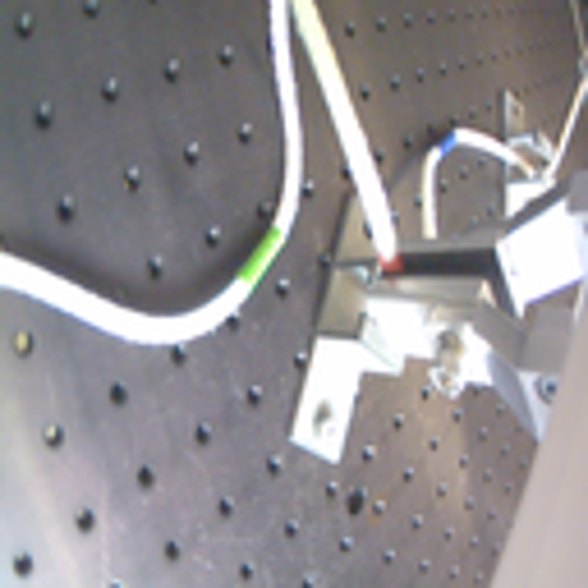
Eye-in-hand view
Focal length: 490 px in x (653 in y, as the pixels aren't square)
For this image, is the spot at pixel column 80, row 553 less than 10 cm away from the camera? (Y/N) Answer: N
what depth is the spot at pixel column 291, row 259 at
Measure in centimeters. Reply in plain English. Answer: Measured from the camera, the spot at pixel column 291, row 259 is 20.0 cm away.
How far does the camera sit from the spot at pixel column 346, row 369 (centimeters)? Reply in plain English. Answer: Looking through the camera, the spot at pixel column 346, row 369 is about 21.4 cm away.
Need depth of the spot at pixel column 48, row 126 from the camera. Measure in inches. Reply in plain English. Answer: The spot at pixel column 48, row 126 sits 5.8 in from the camera.
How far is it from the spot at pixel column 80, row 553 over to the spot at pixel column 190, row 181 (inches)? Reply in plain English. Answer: Measured in 3D, the distance from the spot at pixel column 80, row 553 to the spot at pixel column 190, row 181 is 4.1 in.
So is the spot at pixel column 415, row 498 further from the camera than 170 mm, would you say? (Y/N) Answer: Y
